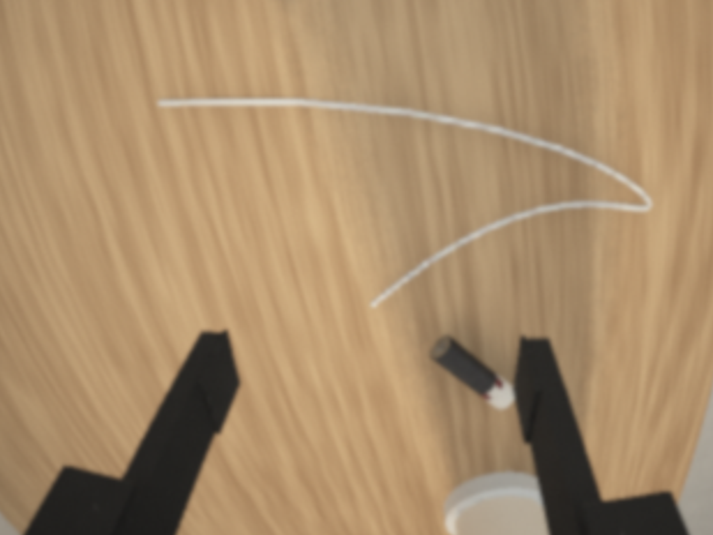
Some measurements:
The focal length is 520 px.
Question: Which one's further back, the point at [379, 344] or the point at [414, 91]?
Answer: That's the point at [379, 344].

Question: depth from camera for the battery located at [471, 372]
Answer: Looks like 312 millimetres.

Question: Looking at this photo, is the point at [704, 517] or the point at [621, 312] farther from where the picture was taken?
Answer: I'd go with the point at [704, 517].

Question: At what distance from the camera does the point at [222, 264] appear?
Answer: About 306 millimetres from the camera.

